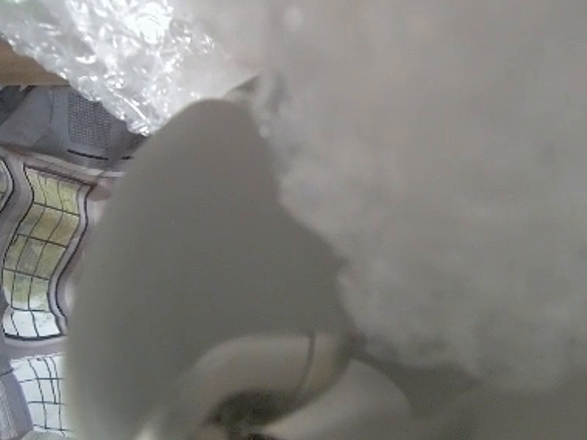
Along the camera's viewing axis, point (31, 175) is 83cm out.
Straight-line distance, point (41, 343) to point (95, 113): 51cm.
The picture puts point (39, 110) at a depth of 86cm.
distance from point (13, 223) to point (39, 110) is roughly 26cm
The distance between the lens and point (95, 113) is 81cm.
